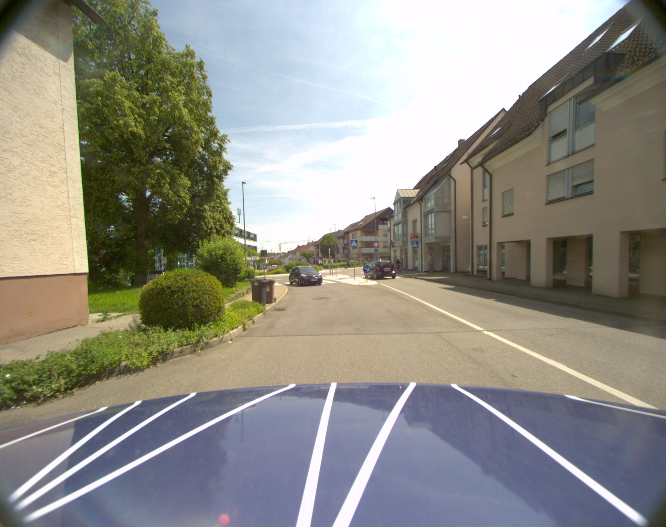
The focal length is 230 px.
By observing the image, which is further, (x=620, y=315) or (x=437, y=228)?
(x=437, y=228)

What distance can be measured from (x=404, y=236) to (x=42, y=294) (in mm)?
28728

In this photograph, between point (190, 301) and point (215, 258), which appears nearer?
point (190, 301)

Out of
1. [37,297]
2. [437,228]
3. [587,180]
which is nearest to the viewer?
[37,297]

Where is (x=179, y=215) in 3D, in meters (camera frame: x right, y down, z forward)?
(-8.73, -2.84, 13.21)

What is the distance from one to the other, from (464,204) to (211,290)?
23006 mm

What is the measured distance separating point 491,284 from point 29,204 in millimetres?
15779

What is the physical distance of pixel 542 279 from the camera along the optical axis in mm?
10633

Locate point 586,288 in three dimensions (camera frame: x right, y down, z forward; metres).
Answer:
(10.73, 0.95, 9.93)

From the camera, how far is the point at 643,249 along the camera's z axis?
846cm

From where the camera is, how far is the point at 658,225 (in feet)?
22.3

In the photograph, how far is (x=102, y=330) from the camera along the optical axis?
5.56 m

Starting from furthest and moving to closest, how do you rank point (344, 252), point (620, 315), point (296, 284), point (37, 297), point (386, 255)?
point (344, 252)
point (386, 255)
point (296, 284)
point (620, 315)
point (37, 297)

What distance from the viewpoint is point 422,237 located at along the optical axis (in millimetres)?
24294

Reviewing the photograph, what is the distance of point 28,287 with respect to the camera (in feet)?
14.6

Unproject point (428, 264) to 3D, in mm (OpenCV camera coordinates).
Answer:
(9745, -170, 24300)

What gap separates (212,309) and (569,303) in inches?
371

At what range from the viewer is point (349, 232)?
63386 mm

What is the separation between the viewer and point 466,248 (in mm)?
21823

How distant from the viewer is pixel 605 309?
5.98m

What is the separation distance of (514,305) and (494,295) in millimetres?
1998

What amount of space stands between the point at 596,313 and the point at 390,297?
590cm

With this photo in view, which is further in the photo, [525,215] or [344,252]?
[344,252]
